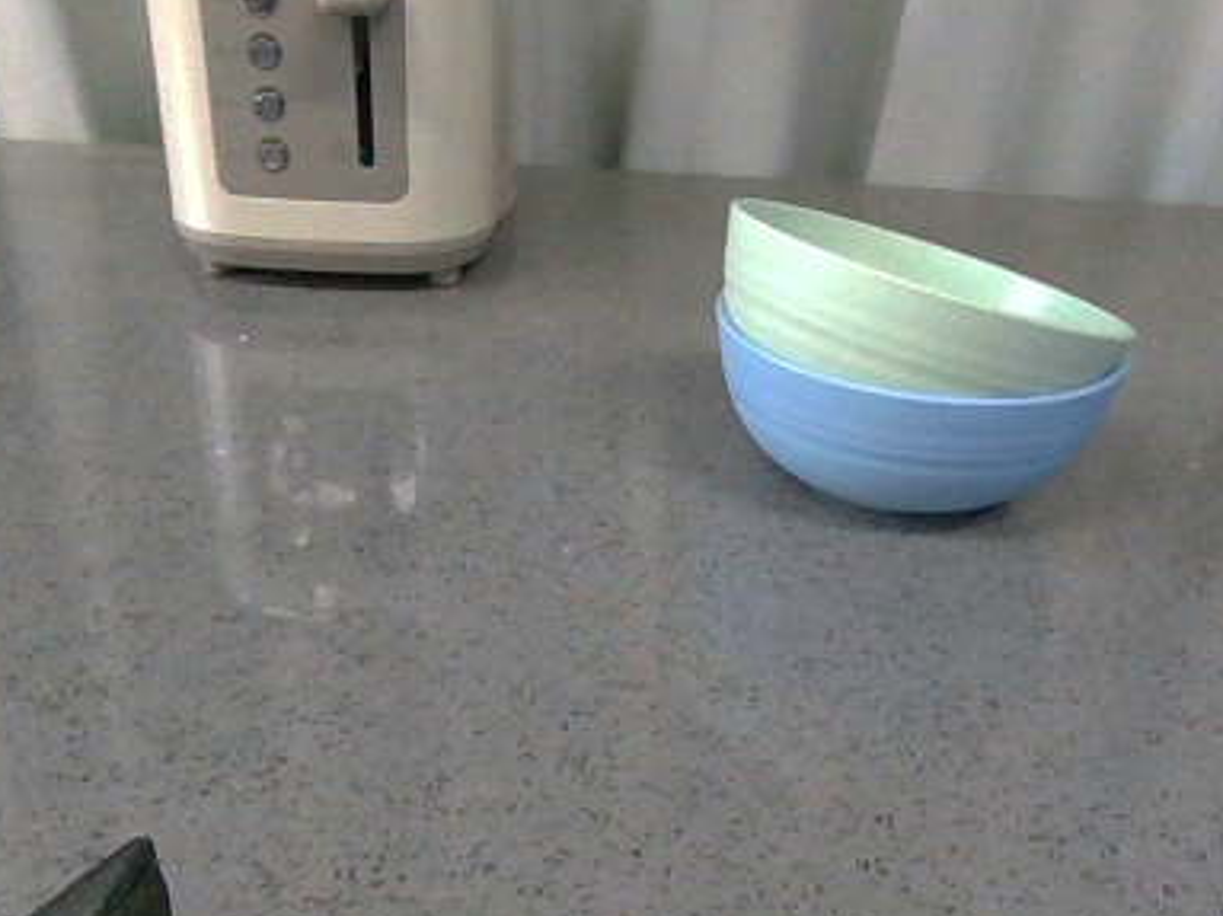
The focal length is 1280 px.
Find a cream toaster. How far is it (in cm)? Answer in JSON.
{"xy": [320, 52], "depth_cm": 51.9}
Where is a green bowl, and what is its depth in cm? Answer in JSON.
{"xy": [918, 307], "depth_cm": 36.7}
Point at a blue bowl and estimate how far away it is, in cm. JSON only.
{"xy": [918, 432], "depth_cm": 37.5}
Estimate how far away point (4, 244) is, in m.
0.64
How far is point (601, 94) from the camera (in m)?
0.80
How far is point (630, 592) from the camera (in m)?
0.38
